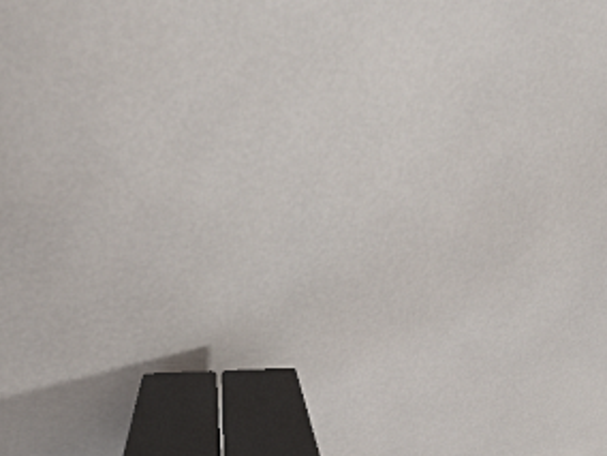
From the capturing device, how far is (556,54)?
0.094 metres

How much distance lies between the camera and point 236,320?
0.299ft

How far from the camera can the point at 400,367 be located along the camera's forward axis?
0.372 feet

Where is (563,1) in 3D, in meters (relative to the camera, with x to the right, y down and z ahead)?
(0.033, -0.029, 0.090)

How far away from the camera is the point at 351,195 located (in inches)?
3.52

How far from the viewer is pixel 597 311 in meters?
0.132

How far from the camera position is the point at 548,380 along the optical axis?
0.449ft

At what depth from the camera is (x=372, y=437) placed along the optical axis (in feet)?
0.394

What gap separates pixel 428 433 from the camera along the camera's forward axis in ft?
0.418

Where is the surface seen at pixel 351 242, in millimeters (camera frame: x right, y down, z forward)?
(6, 2, 94)

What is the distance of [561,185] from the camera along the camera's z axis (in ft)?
0.356
